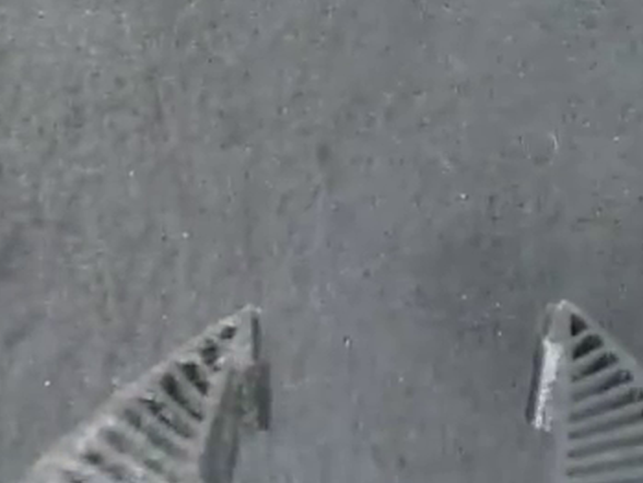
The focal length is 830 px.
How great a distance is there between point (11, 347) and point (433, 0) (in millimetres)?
119

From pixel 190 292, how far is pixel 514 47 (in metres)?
0.088

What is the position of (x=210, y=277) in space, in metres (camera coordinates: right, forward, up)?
(-0.024, 0.180, -0.008)

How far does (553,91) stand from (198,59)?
79 millimetres

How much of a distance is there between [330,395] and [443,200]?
47 millimetres

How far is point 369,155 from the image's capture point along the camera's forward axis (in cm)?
18.0

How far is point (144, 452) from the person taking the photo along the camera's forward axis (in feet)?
0.326

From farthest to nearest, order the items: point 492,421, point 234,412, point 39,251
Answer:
1. point 39,251
2. point 492,421
3. point 234,412

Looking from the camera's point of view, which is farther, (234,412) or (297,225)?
(297,225)

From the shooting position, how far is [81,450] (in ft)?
0.324

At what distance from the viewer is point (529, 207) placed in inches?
6.79

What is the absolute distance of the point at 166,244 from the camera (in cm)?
18.3

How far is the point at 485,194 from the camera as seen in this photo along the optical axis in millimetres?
174

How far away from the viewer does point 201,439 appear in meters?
0.102

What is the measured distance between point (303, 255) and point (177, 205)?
3.0 cm

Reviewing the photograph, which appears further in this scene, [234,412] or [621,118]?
[621,118]

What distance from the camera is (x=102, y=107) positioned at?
0.629 feet

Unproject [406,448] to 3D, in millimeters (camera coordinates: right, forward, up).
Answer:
(17, 167, -41)

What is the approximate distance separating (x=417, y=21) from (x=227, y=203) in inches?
2.29

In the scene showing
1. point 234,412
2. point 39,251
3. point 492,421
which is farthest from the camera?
point 39,251

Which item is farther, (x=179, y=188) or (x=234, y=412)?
(x=179, y=188)

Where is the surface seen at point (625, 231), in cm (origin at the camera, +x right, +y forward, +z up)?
(6.2, 16.9, 0.2)

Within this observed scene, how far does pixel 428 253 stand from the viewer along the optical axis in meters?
0.174
